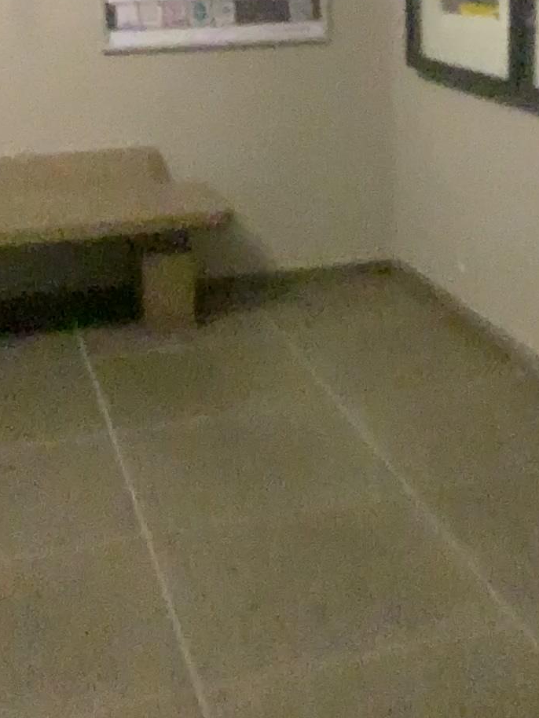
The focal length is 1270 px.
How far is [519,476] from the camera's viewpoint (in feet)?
10.8

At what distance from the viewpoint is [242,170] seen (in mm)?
4917

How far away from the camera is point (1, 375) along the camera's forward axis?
13.8ft

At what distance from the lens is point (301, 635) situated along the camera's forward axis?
8.74ft

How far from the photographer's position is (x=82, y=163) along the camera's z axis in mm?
4769

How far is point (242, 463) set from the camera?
3458mm

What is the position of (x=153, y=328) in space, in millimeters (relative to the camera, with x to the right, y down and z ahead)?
(-407, -108, 4505)

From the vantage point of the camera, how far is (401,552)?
2955 mm

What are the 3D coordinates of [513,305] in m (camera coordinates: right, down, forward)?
(0.80, -0.18, 4.09)

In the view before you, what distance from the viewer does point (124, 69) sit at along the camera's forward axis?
4716 millimetres

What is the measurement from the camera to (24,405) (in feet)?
12.9

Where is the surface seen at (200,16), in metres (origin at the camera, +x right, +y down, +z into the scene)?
(-0.26, -1.29, 4.73)
